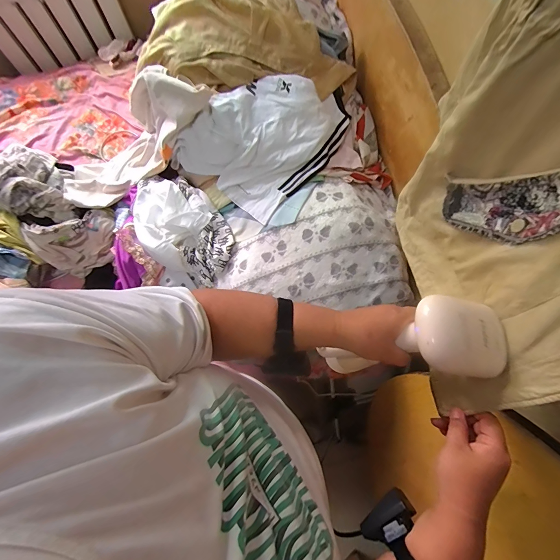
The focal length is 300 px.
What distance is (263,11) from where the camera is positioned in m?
0.73

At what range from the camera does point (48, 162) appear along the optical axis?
815mm

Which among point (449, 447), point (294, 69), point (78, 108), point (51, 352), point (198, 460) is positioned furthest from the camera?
point (78, 108)

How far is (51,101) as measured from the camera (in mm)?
958

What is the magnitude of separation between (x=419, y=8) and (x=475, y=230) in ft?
1.88

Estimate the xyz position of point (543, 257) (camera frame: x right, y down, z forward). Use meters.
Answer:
(0.297, -0.025, 0.340)

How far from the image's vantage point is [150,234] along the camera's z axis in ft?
2.56

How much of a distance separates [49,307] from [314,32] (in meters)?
0.89

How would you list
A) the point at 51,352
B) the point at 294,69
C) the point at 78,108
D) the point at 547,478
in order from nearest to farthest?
1. the point at 51,352
2. the point at 547,478
3. the point at 294,69
4. the point at 78,108

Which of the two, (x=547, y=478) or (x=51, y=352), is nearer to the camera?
(x=51, y=352)

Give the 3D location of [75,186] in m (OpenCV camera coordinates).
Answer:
(-0.569, -0.261, 0.840)

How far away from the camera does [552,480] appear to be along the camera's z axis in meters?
0.43

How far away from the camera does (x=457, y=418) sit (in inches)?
15.43

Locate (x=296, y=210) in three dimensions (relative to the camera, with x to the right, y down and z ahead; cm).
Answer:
(3.9, -17.0, 73.7)

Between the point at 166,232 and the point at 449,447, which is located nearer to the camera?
the point at 449,447

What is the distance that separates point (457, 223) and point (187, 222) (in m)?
0.60

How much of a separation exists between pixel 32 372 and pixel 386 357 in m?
0.36

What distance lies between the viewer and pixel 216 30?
2.373ft

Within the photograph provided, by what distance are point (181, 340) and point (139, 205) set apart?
0.62 meters

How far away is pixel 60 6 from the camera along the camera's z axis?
1502 millimetres

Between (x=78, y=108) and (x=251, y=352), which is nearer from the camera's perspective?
(x=251, y=352)

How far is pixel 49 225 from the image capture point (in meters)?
0.81

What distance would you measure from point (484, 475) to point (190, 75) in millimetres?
922
